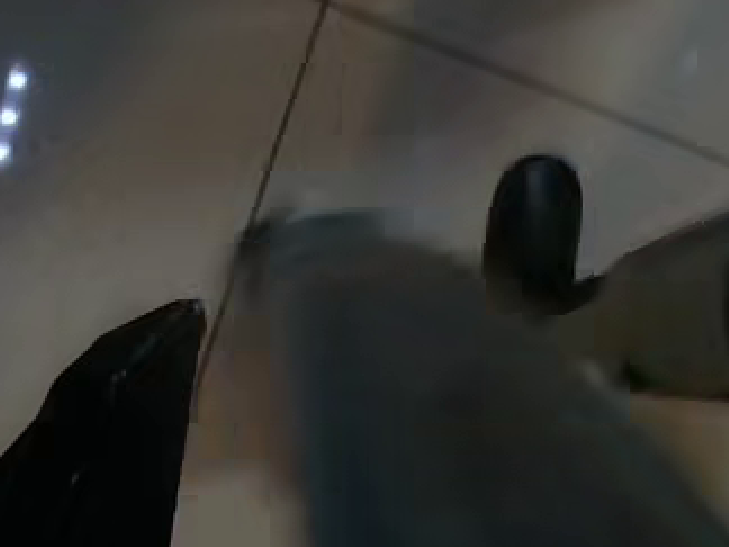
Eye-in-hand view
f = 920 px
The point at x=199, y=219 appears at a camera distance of 60.7 centimetres.
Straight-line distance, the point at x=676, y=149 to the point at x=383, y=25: 23.5 centimetres.
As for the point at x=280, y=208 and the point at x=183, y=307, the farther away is the point at x=280, y=208.
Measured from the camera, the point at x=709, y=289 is 36.9 centimetres away.
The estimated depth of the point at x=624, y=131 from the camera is 64.7 centimetres.
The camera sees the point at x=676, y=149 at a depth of 65.9 centimetres.
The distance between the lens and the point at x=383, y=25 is 60.6 centimetres.
